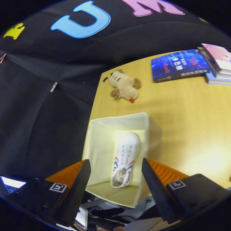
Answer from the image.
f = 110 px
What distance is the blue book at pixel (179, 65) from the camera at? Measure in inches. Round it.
14 in
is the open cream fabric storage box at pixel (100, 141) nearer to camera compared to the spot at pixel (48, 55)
Yes
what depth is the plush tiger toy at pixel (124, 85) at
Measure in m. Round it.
0.48 m
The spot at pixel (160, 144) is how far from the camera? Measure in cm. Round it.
32 cm
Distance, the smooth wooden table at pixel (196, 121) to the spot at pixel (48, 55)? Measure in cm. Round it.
107 cm
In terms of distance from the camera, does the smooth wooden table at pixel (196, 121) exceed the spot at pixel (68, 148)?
No
